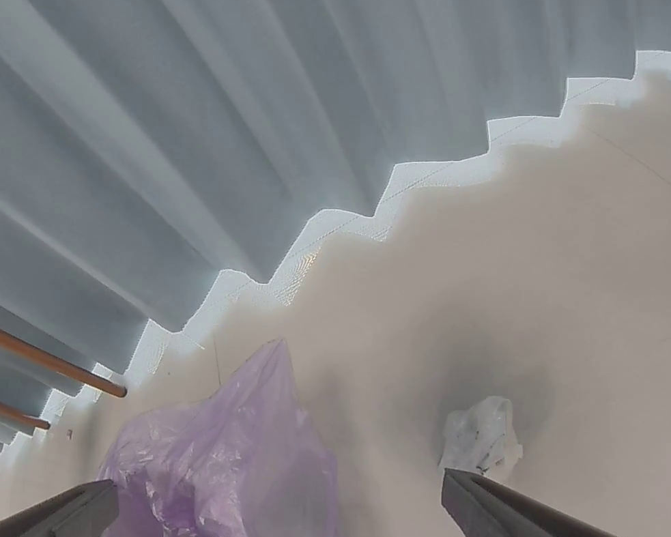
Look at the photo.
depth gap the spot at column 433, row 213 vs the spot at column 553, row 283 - 171mm.
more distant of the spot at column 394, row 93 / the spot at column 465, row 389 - The spot at column 394, row 93.
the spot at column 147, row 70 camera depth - 394mm.
